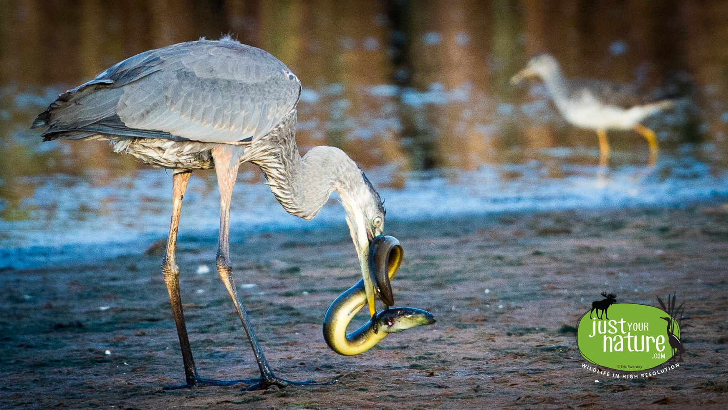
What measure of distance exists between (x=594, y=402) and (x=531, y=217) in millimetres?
10527

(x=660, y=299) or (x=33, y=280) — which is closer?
(x=660, y=299)

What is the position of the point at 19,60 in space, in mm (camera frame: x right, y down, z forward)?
(-9132, -3826, 43656)

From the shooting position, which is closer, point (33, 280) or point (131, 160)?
point (33, 280)

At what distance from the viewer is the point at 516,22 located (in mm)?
62906

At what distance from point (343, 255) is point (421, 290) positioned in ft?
8.49

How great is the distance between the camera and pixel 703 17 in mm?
65000

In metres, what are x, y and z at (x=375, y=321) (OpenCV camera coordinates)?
(0.07, 0.73, 10.30)

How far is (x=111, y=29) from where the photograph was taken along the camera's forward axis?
54.4 meters

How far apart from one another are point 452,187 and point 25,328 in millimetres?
11007

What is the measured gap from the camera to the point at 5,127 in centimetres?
2902

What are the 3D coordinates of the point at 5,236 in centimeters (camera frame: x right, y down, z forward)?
(-395, 35, 1811)

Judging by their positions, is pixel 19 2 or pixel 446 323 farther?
pixel 19 2

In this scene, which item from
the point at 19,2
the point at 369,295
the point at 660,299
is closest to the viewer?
the point at 369,295

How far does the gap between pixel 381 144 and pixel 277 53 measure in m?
18.4

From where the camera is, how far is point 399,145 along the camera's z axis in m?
28.1

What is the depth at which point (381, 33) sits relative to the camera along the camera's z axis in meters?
57.7

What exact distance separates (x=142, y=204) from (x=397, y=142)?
27.8 feet

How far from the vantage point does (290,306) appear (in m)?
13.7

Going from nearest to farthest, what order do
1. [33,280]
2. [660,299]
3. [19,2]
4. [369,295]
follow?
[369,295], [660,299], [33,280], [19,2]

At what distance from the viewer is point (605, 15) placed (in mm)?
66750

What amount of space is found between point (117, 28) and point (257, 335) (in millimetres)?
43985

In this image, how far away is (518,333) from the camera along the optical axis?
12.0 m
